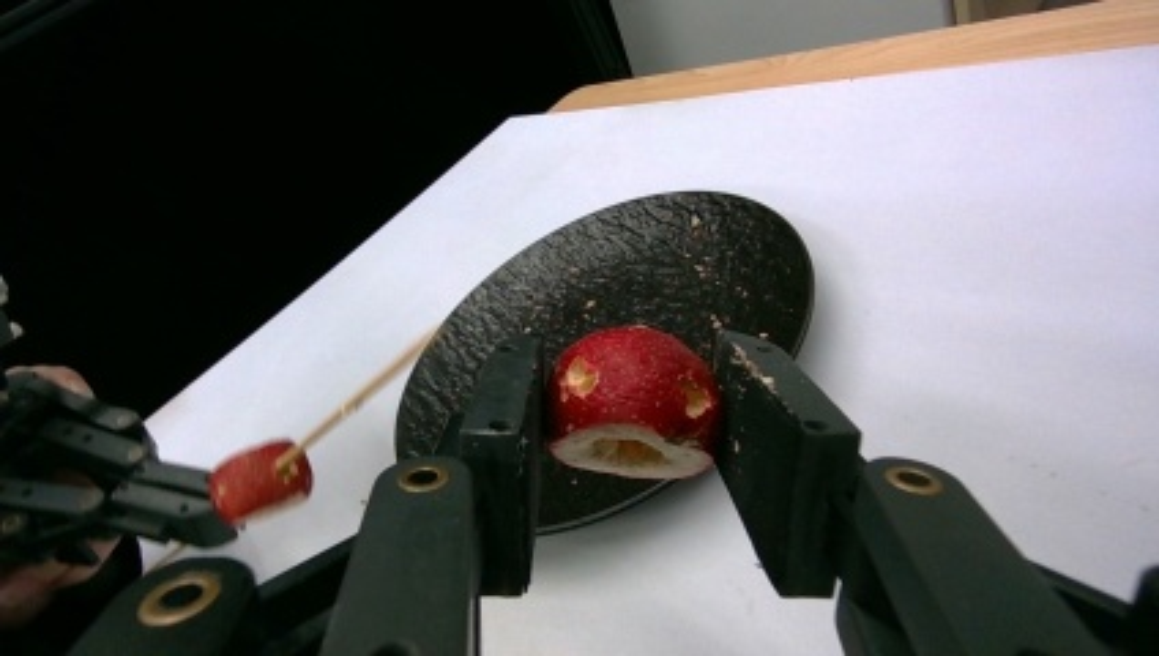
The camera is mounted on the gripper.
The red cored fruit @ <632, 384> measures 0.027 m across.
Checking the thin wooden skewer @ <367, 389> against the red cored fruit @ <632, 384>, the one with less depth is the red cored fruit.
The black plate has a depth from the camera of 0.293 m.
